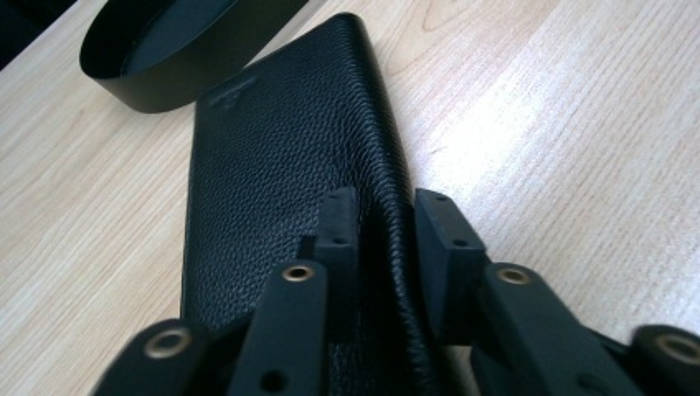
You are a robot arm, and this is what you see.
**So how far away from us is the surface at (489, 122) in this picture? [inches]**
5.2 in

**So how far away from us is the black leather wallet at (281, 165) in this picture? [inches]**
5.3 in

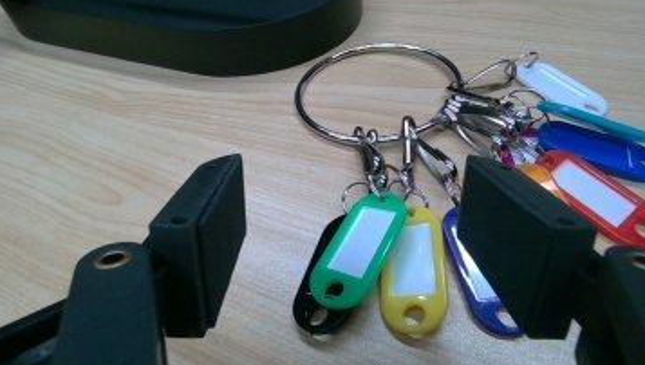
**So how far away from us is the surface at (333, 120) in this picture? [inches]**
7.6 in

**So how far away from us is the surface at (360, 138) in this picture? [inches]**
6.9 in

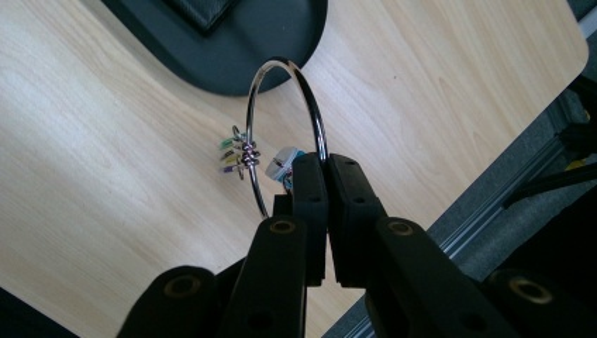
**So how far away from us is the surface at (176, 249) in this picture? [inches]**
11.2 in

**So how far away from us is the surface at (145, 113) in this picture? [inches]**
10.2 in

